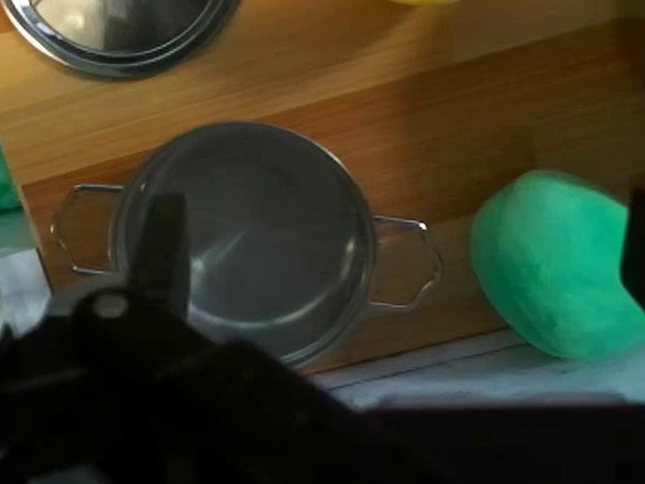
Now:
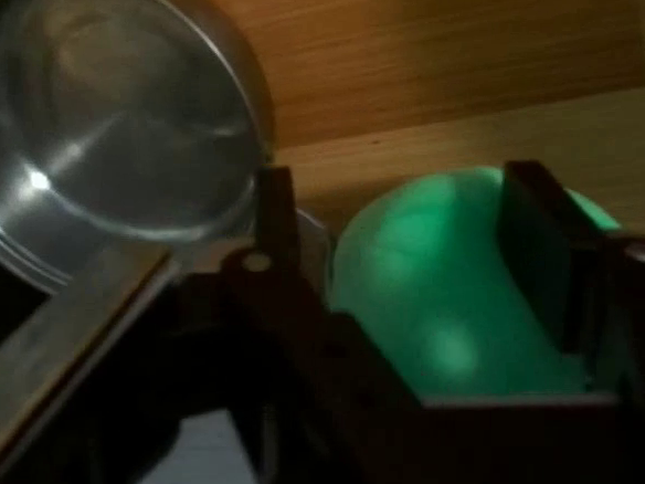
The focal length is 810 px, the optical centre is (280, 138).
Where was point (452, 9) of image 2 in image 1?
[425, 157]
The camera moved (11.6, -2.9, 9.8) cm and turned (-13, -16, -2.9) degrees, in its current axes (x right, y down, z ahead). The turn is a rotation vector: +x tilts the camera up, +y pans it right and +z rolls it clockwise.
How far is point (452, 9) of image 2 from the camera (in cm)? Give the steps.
Same point in image 1: (425, 157)
Lens distortion: small
Corrected for the turn = (425, 157) rotated by (13, 16, 2.9) degrees = (688, -23)
Parallax in x = 688 - 452 = 236 px
Pixels from centre = 688 - 280 = 408 px
Depth = (focal length * move right - pixels from centre * move ahead) / parallax = (810 * 11.6 - 408 * 9.8) / 236 = (9396 - 3998.4) / 236 = 5397.6 / 236 = 22.9 cm
